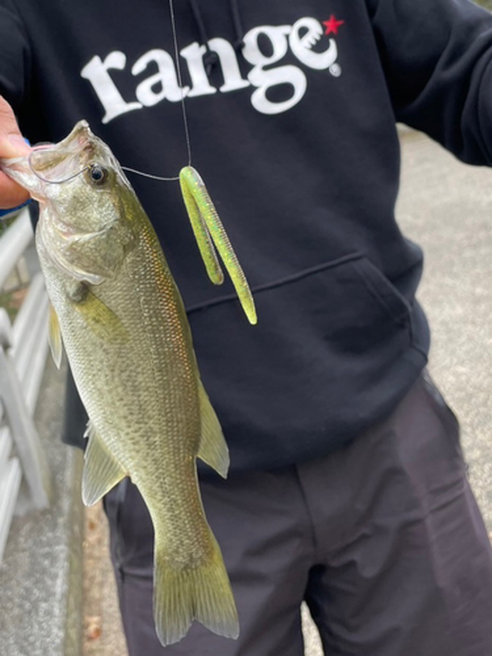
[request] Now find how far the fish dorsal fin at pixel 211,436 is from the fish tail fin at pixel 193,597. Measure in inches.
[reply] 3.7 in
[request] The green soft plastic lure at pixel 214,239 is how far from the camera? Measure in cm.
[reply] 56.8 cm
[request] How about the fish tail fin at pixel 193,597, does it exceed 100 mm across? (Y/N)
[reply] N
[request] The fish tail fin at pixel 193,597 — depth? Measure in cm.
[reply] 65.8 cm
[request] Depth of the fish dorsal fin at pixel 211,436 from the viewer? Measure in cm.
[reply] 64.4 cm
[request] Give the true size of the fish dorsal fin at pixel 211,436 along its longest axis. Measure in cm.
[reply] 5.4 cm
